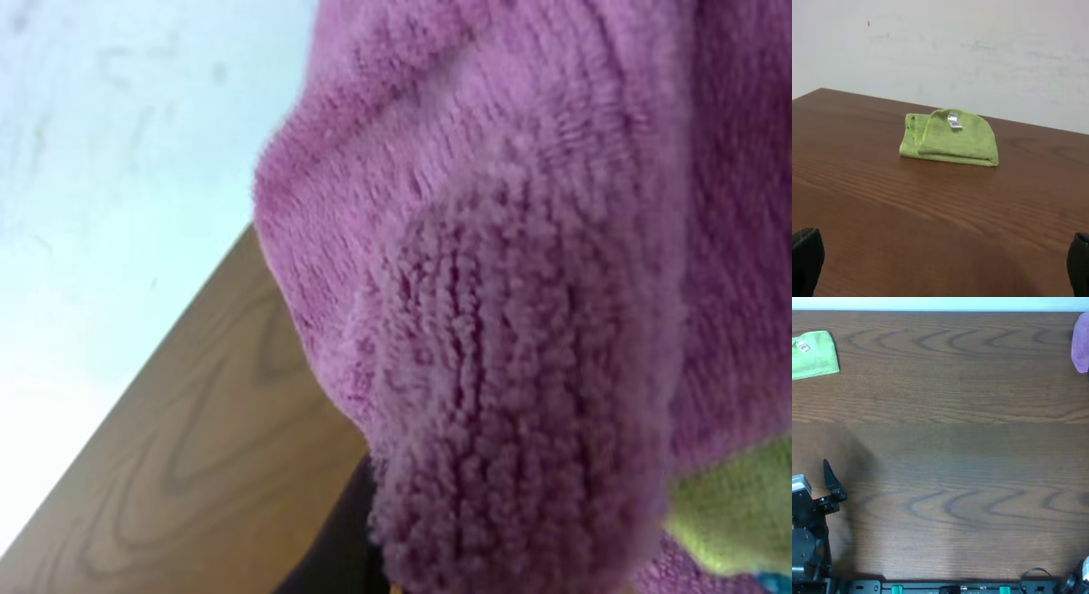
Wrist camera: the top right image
The green cloth @ (x=951, y=137) lies to the gripper's right.
The green cloth @ (x=951, y=137) lies ahead of the gripper tips, along the gripper axis, by 35.9 centimeters.
